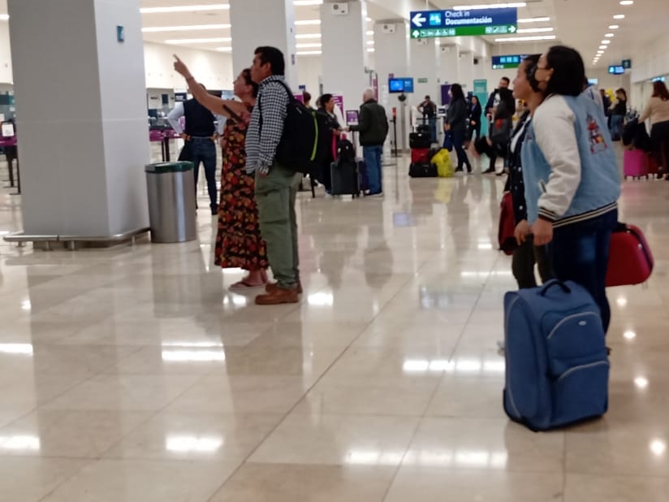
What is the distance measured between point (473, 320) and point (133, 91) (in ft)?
17.0

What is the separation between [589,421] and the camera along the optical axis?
3.86 metres

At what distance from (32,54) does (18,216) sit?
4659 mm

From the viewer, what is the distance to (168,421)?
413 cm

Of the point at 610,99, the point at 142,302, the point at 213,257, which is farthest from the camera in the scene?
the point at 610,99

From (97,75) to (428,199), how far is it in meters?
5.76

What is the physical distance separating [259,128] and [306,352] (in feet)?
5.25

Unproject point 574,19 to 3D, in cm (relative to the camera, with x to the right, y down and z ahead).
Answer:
(601, -579, 2325)

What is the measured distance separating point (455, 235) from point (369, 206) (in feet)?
10.9

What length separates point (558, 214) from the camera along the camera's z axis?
3725 mm

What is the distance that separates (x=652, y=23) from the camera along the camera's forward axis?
2416 centimetres

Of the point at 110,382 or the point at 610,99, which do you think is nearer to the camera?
the point at 110,382

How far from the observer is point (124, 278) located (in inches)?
301

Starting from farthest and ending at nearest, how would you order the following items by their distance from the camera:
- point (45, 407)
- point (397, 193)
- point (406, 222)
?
point (397, 193) > point (406, 222) > point (45, 407)

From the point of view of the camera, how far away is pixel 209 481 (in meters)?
3.46

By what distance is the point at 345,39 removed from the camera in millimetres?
18344

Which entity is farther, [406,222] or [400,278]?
[406,222]

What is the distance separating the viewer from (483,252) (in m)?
8.28

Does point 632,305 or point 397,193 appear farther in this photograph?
point 397,193

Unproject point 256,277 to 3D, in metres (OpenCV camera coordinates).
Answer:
(-0.57, 0.19, 7.03)

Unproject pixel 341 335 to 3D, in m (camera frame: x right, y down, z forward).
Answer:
(0.04, 0.48, 5.50)

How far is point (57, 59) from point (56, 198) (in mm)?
1323

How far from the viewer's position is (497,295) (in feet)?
21.1
